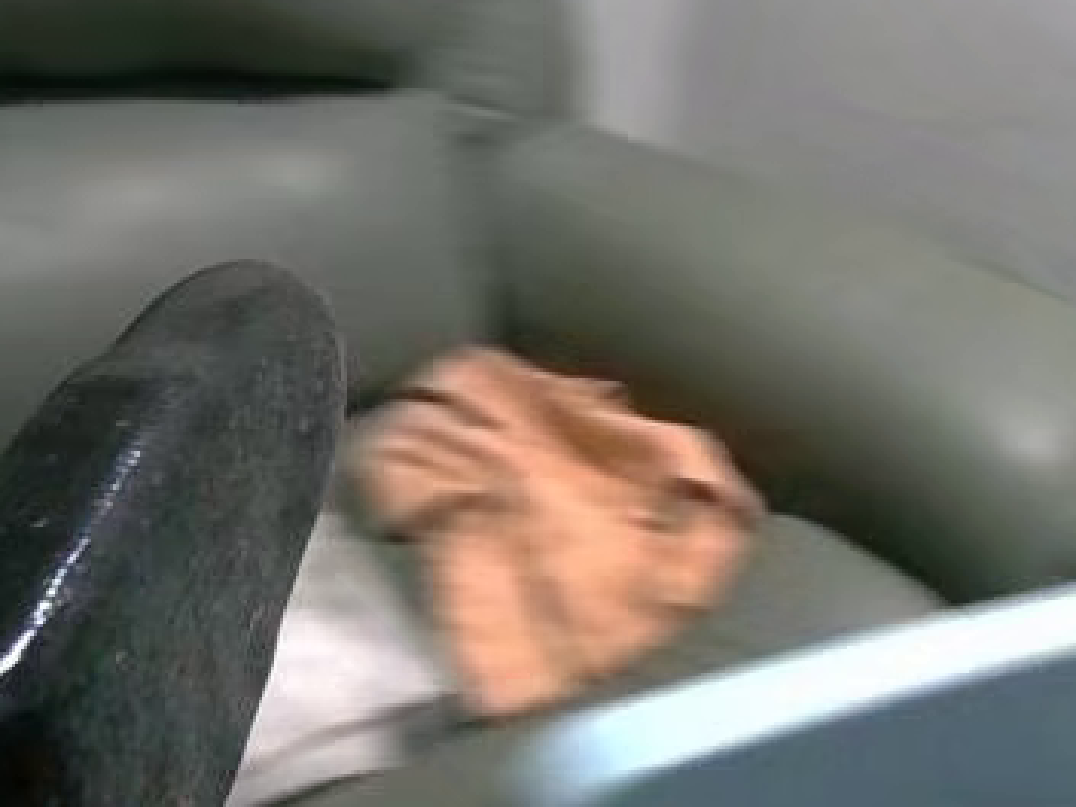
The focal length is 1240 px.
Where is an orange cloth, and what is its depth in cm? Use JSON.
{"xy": [577, 525], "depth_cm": 77.2}
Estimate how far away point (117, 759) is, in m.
0.063
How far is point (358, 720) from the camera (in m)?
0.622
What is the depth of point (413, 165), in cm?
93.6
